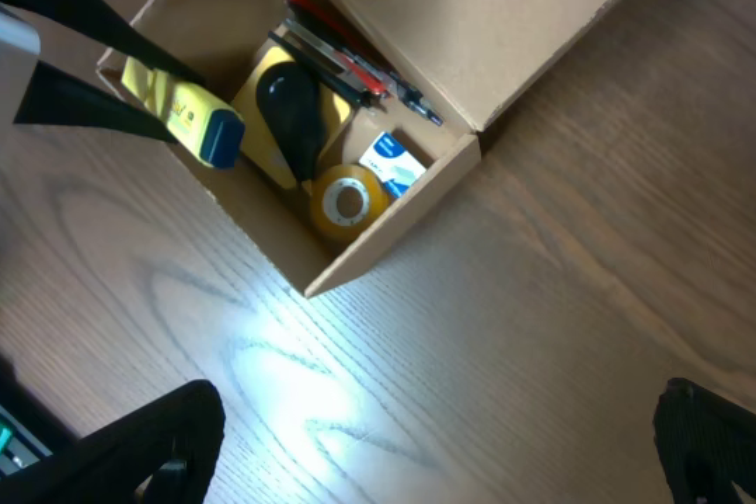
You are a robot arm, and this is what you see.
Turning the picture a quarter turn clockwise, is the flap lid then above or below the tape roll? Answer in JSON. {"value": "below"}
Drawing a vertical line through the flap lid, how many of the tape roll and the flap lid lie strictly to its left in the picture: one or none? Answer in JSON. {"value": "one"}
